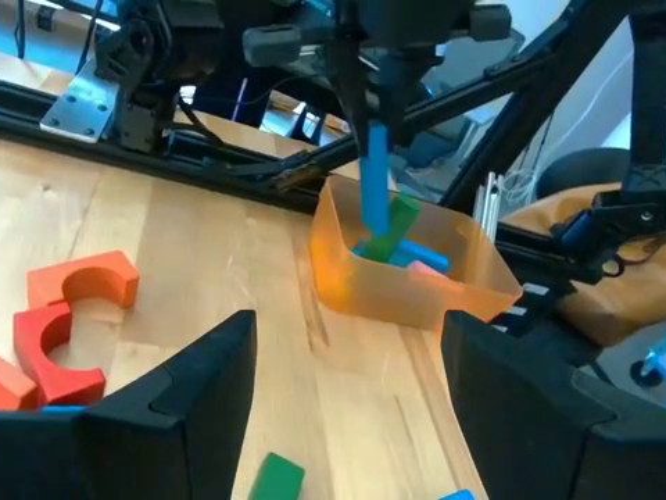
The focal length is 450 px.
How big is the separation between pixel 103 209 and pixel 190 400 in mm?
360

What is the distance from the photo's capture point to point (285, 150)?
596 mm

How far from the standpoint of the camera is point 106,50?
365mm

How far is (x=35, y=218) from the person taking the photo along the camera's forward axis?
0.329 meters

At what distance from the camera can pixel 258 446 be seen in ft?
0.892

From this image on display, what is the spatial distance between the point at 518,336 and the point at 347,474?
0.496m

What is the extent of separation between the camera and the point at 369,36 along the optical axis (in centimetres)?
29.8

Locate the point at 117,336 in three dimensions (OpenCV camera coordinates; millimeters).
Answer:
(-143, 57, 285)

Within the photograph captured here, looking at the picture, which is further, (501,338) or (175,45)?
(175,45)

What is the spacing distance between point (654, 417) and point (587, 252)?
0.662 meters

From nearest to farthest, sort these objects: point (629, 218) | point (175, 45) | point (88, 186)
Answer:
1. point (175, 45)
2. point (88, 186)
3. point (629, 218)

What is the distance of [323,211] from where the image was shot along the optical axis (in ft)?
1.373

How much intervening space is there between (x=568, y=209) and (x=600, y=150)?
22.4 centimetres

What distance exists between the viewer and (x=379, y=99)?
0.339 m

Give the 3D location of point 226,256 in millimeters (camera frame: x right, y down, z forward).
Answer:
(-94, 6, 391)

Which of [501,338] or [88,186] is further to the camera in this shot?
[88,186]

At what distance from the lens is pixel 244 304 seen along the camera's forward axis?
14.02 inches

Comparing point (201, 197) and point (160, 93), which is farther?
point (201, 197)

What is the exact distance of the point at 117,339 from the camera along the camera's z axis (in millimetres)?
283

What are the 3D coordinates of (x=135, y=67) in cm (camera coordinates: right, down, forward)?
(-16.5, -15.2, 36.1)

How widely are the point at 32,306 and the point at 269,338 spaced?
162 millimetres

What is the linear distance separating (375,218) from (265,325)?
0.413ft

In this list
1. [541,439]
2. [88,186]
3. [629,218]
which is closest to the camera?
[541,439]
